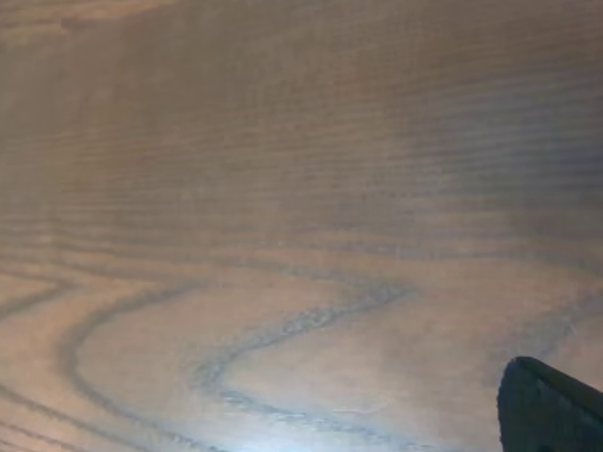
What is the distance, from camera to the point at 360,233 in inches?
10.34

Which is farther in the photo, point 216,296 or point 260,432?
point 216,296

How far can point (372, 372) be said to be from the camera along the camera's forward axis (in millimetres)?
248

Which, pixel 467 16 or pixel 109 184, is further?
pixel 109 184

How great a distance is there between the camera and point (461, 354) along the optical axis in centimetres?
23.7

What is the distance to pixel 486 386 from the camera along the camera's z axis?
0.761ft

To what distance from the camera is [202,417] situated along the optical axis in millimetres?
272

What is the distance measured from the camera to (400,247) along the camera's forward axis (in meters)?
0.255

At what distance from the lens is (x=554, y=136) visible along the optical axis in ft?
0.793

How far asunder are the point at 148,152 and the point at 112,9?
0.116 metres

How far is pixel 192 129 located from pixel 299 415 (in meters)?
0.163

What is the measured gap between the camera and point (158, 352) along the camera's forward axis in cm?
28.8

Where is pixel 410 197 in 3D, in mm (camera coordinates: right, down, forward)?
(48, -13, 258)

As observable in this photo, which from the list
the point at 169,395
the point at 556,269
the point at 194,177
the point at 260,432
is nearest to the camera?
the point at 556,269

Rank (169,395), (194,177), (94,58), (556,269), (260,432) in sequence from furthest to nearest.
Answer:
(94,58), (194,177), (169,395), (260,432), (556,269)

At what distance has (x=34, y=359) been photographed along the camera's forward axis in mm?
317

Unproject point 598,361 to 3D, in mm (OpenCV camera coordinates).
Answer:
(108, 49, 221)

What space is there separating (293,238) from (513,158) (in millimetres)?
103

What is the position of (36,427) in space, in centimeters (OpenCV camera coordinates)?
(-15.5, 11.8, 30.7)

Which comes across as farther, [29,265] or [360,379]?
[29,265]

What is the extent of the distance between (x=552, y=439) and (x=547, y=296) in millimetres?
156

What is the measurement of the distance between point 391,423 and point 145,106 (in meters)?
0.222

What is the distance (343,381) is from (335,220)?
7.4 cm
